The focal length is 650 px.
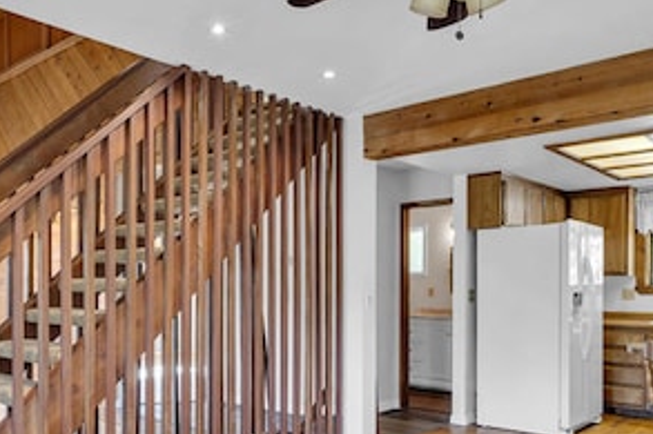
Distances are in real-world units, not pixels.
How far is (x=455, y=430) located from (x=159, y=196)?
3053 millimetres

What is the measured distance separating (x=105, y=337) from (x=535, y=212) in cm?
451

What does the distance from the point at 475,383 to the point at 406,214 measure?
1.75 m

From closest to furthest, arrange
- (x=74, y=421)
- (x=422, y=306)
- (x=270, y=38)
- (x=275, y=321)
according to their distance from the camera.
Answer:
(x=74, y=421) → (x=270, y=38) → (x=275, y=321) → (x=422, y=306)

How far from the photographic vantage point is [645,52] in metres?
3.63

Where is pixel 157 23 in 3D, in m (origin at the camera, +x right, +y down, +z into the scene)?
(-0.79, -0.88, 3.06)

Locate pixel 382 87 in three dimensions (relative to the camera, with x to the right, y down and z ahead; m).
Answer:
(0.31, -0.76, 4.12)

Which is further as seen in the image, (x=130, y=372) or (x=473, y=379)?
(x=473, y=379)

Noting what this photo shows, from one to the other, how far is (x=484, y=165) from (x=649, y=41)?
2030 millimetres

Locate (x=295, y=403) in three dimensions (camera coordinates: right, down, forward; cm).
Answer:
(-21, 120, 405)

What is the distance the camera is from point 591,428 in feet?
18.1

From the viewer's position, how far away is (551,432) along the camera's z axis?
5.18 m

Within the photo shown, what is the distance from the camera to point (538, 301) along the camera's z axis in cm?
534

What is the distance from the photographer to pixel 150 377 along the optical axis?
3100 mm

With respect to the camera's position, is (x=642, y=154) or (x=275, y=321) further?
(x=642, y=154)

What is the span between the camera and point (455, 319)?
228 inches

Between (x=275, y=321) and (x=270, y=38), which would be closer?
(x=270, y=38)

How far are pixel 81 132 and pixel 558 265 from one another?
3683 millimetres

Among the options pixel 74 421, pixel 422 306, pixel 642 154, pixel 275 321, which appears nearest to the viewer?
pixel 74 421

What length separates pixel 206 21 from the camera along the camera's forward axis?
3.07 meters

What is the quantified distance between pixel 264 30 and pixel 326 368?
7.32 feet

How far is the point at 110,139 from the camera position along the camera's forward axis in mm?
3091

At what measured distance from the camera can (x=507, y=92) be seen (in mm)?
4079
